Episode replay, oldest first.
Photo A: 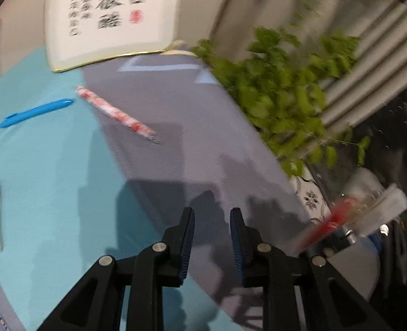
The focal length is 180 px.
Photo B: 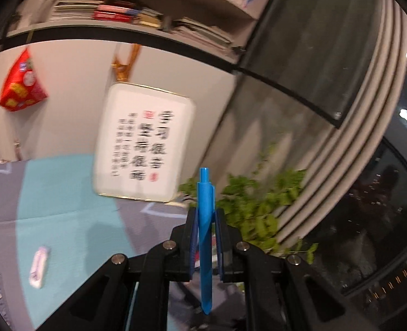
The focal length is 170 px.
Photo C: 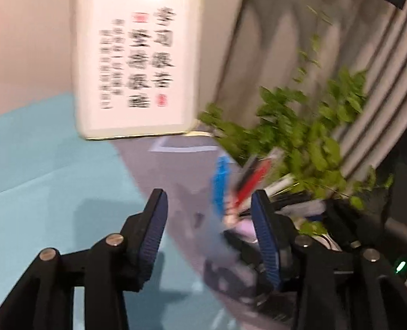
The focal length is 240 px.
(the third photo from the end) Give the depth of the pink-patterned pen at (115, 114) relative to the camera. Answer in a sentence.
The range from the camera to the pink-patterned pen at (115, 114) is 16.7 centimeters.
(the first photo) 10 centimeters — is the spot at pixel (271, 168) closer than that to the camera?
no
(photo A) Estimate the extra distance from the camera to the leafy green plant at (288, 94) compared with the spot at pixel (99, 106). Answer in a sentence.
The camera's distance to the leafy green plant at (288, 94) is greater than its distance to the spot at pixel (99, 106) by 29.4 centimeters.
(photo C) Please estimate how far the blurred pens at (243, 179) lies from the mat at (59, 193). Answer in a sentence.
Taking depth into account, the blurred pens at (243, 179) and the mat at (59, 193) are 24.0 centimeters apart.
